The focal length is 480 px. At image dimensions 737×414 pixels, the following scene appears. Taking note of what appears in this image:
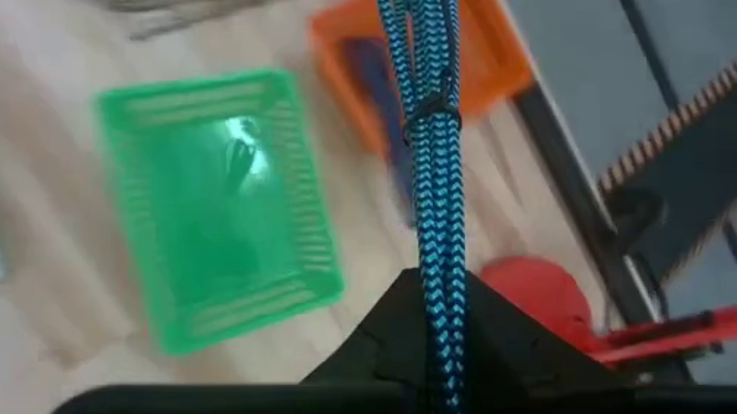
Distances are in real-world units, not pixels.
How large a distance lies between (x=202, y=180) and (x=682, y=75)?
82.42 inches

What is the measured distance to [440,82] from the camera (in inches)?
4.03

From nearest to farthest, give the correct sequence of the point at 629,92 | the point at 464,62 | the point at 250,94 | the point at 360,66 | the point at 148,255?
the point at 148,255, the point at 250,94, the point at 360,66, the point at 464,62, the point at 629,92

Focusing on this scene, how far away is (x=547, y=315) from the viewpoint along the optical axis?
0.412 m

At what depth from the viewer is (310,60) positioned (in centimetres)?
36.9

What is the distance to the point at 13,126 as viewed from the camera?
297 millimetres

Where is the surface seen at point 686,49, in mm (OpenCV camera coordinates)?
(1291, -641, 1851)

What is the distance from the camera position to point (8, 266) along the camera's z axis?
293 millimetres

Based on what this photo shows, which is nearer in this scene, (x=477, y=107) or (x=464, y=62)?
(x=477, y=107)

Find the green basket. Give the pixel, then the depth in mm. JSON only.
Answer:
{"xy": [221, 204], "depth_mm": 338}

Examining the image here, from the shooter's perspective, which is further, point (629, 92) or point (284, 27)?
point (629, 92)

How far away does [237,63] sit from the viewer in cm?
34.8

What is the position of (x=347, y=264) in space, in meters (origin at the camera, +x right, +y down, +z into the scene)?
(-0.016, 0.044, 0.372)

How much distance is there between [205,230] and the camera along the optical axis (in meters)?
0.333

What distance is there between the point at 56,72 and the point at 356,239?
0.228 m

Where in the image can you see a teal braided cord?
(423, 72)

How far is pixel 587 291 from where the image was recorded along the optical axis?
0.463 m

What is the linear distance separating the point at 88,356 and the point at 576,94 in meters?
1.659

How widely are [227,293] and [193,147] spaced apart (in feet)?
0.339
